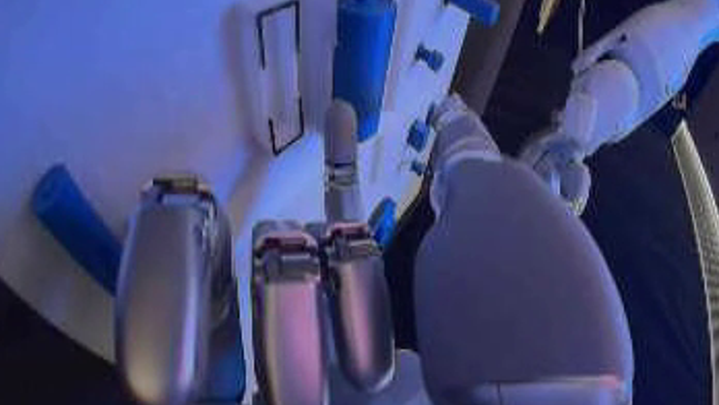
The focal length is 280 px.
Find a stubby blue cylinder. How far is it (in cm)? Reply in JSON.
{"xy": [364, 40], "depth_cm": 11.0}
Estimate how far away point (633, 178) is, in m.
1.41
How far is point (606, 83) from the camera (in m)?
0.30
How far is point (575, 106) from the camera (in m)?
0.32
